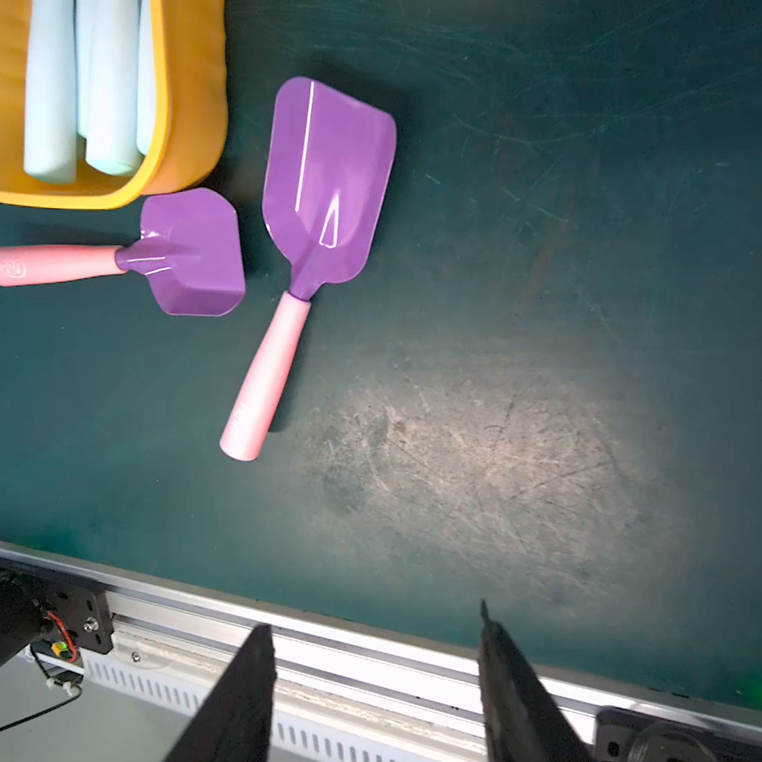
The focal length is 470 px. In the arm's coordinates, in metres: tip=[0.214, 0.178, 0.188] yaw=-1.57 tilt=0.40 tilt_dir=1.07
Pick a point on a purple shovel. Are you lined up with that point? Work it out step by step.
Purple shovel: at (183, 253)
Where the gripper would land: (486, 403)
Error right in the picture: about -0.185 m
Error up in the picture: about 0.074 m
Picture right, in the arm's axes = (cos(yaw), sin(yaw)) = (cos(-1.57), sin(-1.57)) = (0.001, -1.000)
Picture up, in the arm's axes = (-sin(yaw), cos(yaw)) = (1.000, 0.001)
Move = error right * picture right + error up * picture up = -0.185 * (0.001, -1.000) + 0.074 * (1.000, 0.001) = (0.074, 0.185) m
Target = tip + move = (0.214, 0.178) + (0.074, 0.185) = (0.288, 0.363) m
Length of the move = sqrt(0.074^2 + 0.185^2) = 0.199 m
Lined up (within 0.02 m)? 0.199 >= 0.02, so no
